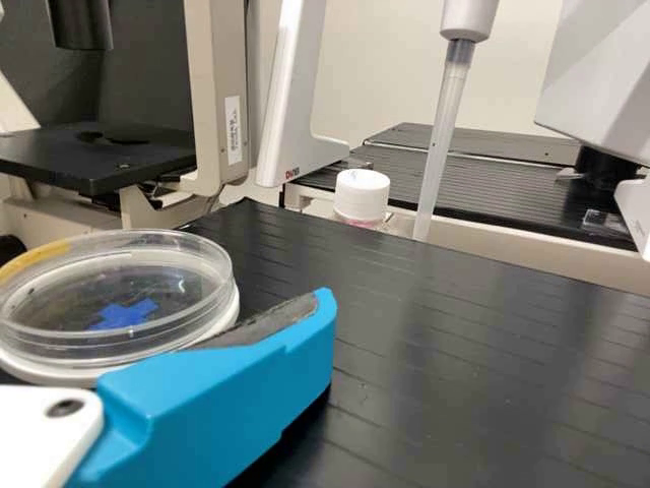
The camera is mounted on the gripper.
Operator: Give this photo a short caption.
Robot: Robot gripper beside a dish in a lab
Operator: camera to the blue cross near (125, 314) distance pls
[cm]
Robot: Around 17.9 cm.
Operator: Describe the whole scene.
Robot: A black, grooved work surface holds a clear round dish with a blue cross in it, next to a blue and white gripper finger. Behind it are a white-capped bottle, a translucent pipette tip pointing downward, and pale lab equipment with black platforms. A plain light wall fills the background.
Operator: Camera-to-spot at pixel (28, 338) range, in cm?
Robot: Around 15.0 cm.
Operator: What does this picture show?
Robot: It shows a lab-like workspace with a clear round dish and a blue gripper finger on a black surface, with a pipette tip, a white-capped bottle and pale machines behind.
